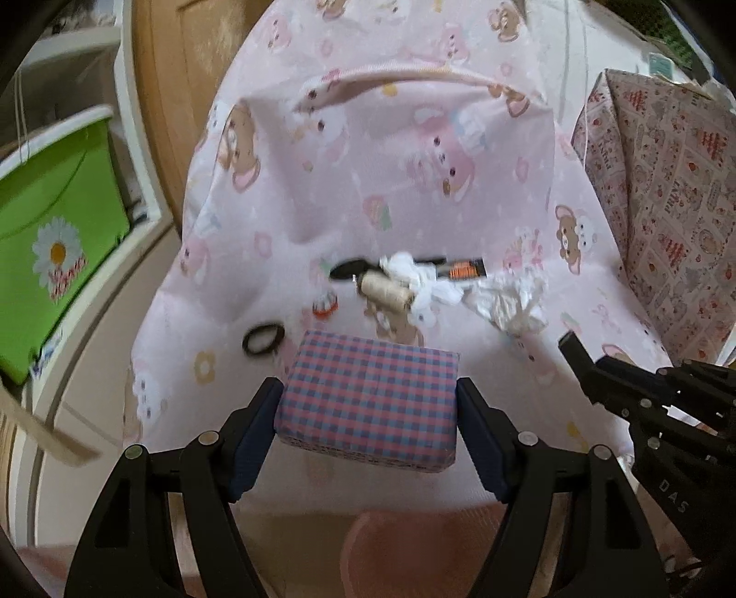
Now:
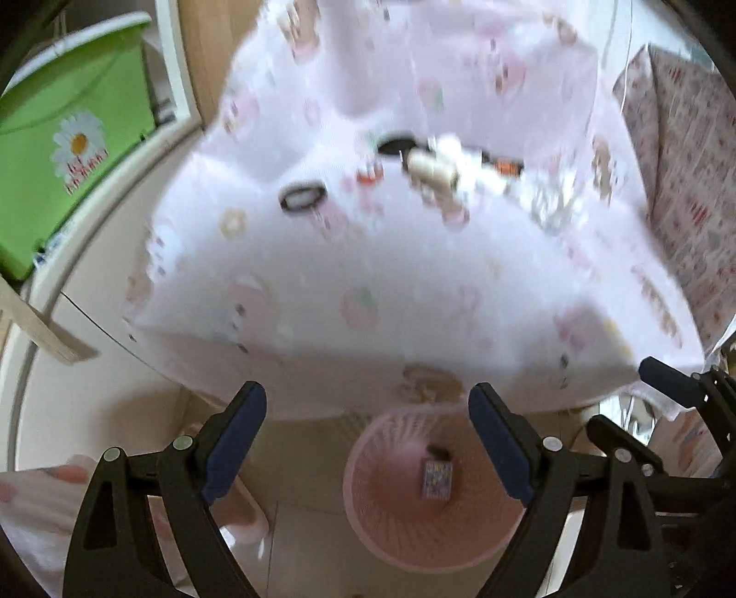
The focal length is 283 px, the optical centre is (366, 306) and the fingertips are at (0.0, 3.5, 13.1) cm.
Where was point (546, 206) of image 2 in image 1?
[504, 314]
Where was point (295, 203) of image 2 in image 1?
[256, 347]
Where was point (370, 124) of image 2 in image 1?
[321, 250]
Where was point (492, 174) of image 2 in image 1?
[448, 284]
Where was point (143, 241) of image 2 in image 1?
[129, 384]
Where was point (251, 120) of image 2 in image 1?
[204, 265]
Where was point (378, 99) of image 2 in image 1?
[325, 222]
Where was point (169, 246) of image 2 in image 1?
[150, 390]
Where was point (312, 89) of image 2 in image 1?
[259, 219]
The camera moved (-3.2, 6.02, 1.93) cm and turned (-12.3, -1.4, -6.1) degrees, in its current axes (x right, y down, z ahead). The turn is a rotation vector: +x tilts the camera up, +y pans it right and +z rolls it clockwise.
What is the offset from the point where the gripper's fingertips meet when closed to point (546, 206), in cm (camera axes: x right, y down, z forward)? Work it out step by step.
In image 1: (504, 314)
Lens distortion: too large to triangulate
Estimated depth: about 20.4 cm
Right of the camera: about 16.1 cm
Down from the camera: about -9.0 cm
Offset = (right, down, depth) - fingertips = (16.1, -9.0, 20.4) - (0.0, 3.5, 13.1) = (16.1, -12.5, 7.3) cm
If I closed now, would that point be between the fingertips? no
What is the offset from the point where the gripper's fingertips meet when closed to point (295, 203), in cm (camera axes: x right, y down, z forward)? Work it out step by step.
In image 1: (256, 347)
Lens distortion: too large to triangulate
Estimated depth: about 22.0 cm
Right of the camera: about -5.9 cm
Down from the camera: about -8.6 cm
Offset = (right, down, depth) - fingertips = (-5.9, -8.6, 22.0) - (0.0, 3.5, 13.1) = (-5.9, -12.1, 8.9) cm
If I closed now, would that point be between the fingertips? no
